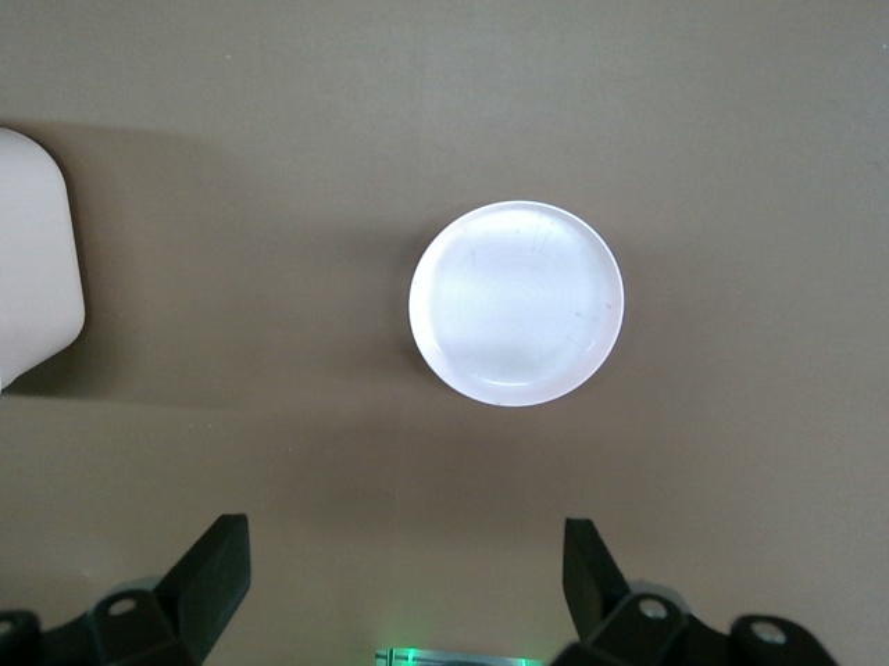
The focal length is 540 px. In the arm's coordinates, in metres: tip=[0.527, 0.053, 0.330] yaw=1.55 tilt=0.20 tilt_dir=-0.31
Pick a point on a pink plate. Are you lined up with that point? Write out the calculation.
Pink plate: pixel (517, 303)
Going straight down, the gripper lands at: (452, 291)
Error right in the image ≈ 0.057 m
Error up in the image ≈ -0.011 m
Image right, in the arm's axes = (cos(yaw), sin(yaw)) = (cos(1.55), sin(1.55)) = (0.021, 1.000)
Image up, in the arm's axes = (-sin(yaw), cos(yaw)) = (-1.000, 0.021)
Move = error right · image right + error up · image up = 0.057 · (0.021, 1.000) + (-0.011) · (-1.000, 0.021) = (0.012, 0.057) m
Target = tip + move = (0.527, 0.053) + (0.012, 0.057) = (0.539, 0.110) m
Length of the move = √(0.012² + 0.057²) = 0.058 m
Lined up (within 0.02 m)? 0.058 ≥ 0.02, so no
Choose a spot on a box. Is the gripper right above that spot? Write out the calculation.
Box: pixel (35, 258)
Going straight down, the gripper lands at: (452, 291)
Error right in the image ≈ -0.325 m
Error up in the image ≈ 0.042 m
Image right, in the arm's axes = (cos(yaw), sin(yaw)) = (cos(1.55), sin(1.55)) = (0.021, 1.000)
Image up, in the arm's axes = (-sin(yaw), cos(yaw)) = (-1.000, 0.021)
Move = error right · image right + error up · image up = -0.325 · (0.021, 1.000) + 0.042 · (-1.000, 0.021) = (-0.049, -0.324) m
Target = tip + move = (0.527, 0.053) + (-0.049, -0.324) = (0.478, -0.271) m
Length of the move = √((-0.049)² + (-0.324)²) = 0.328 m
Lined up (within 0.02 m)? 0.328 ≥ 0.02, so no
